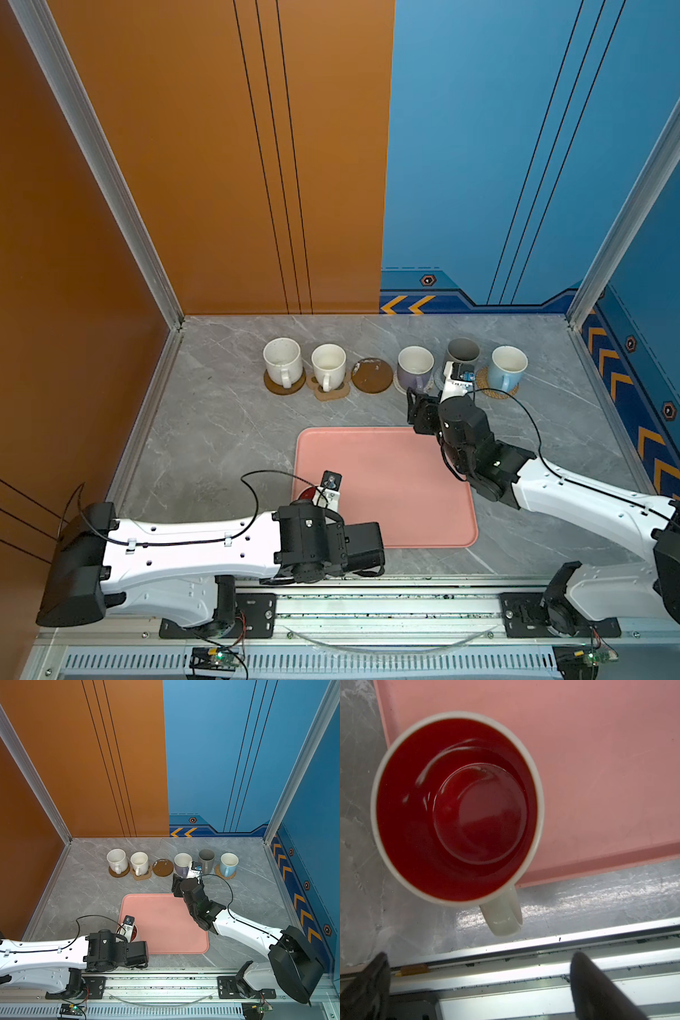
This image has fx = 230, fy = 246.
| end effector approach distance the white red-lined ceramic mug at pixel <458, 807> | 11.3 cm |
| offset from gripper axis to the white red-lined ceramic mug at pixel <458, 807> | 1.5 cm left, 2.3 cm up |
